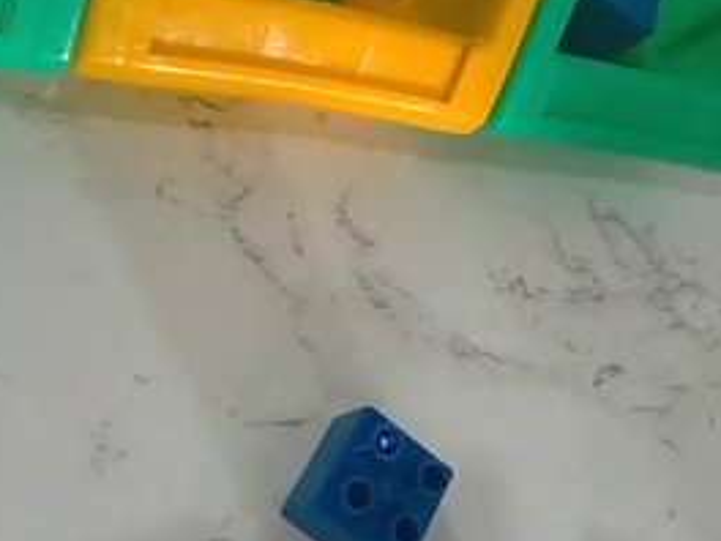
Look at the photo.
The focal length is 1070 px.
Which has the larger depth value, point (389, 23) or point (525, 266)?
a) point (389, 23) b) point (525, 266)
b
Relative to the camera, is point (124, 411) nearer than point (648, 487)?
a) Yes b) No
a
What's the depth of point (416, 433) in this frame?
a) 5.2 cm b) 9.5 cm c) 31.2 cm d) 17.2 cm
c
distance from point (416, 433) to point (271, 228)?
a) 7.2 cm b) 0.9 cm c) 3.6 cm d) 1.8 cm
a
